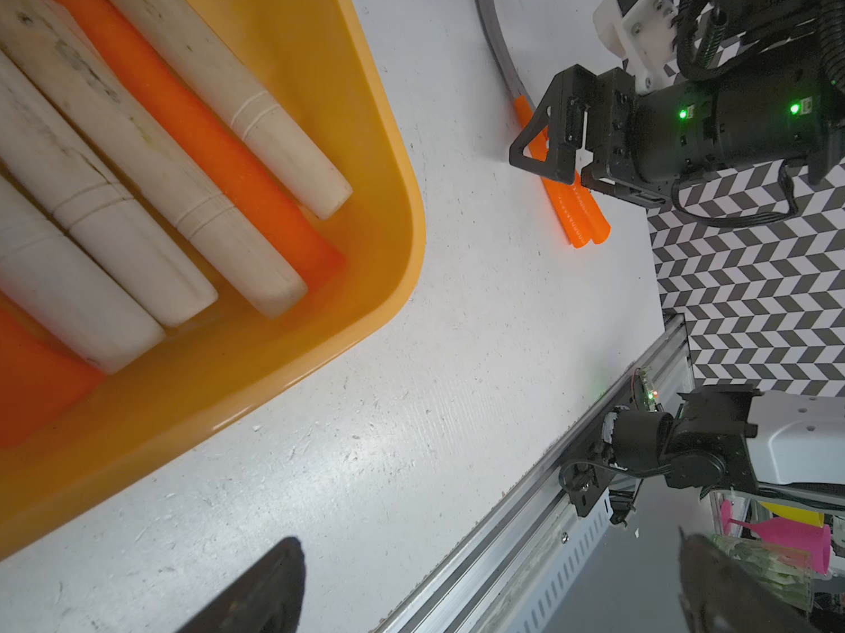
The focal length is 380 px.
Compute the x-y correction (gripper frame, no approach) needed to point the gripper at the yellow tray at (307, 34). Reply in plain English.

The gripper should go 0.066 m left and 0.119 m up.

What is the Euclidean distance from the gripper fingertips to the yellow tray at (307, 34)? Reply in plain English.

About 0.191 m straight-line.

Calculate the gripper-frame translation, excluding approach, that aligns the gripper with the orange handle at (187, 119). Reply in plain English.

About 0.113 m left and 0.088 m up.

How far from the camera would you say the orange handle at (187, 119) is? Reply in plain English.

0.155 m, roughly.

